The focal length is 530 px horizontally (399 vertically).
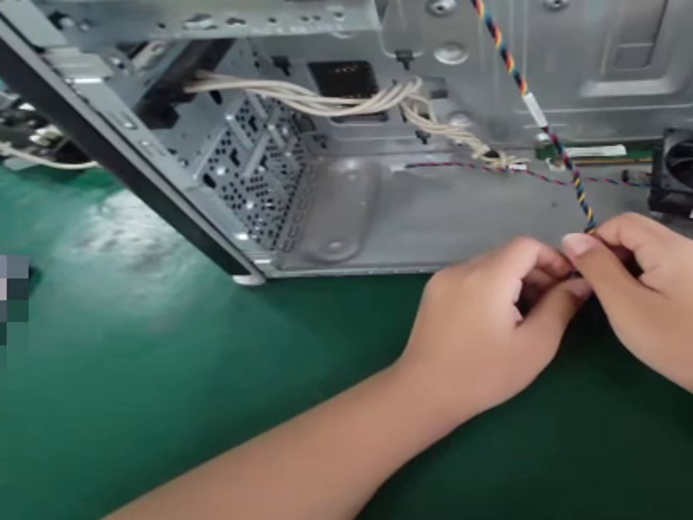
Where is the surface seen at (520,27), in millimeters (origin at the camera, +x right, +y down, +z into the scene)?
(109, -197, 296)

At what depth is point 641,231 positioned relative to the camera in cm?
25.4

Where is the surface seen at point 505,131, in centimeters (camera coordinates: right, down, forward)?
(13.1, -14.0, 40.5)

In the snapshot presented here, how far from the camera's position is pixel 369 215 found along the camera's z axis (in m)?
0.424

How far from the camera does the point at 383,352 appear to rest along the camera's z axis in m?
0.356

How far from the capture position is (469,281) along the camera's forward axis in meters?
0.271

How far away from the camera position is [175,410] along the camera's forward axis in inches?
14.98

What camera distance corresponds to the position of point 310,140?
45.1 centimetres

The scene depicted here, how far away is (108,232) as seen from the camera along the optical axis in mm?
493

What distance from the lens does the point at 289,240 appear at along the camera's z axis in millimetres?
418

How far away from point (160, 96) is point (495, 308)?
21.4 centimetres

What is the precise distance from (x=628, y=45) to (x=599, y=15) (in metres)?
0.041

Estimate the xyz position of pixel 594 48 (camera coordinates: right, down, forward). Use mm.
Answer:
(167, -188, 306)

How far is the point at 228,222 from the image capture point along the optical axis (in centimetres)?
32.8
